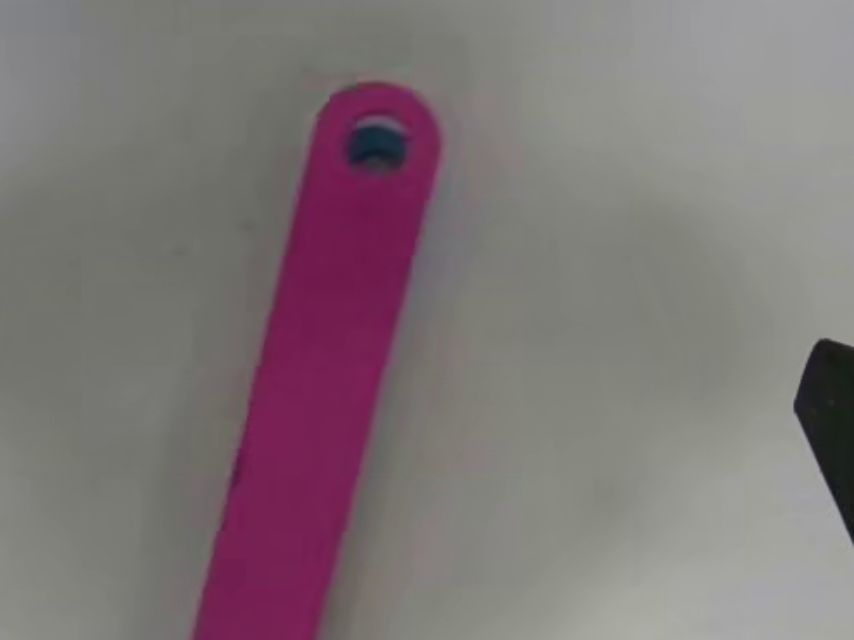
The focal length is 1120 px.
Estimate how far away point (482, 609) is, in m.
0.188
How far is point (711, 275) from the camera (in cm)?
17.7
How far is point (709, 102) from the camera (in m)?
0.175
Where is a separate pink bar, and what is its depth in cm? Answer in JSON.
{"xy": [359, 207], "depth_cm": 17.0}
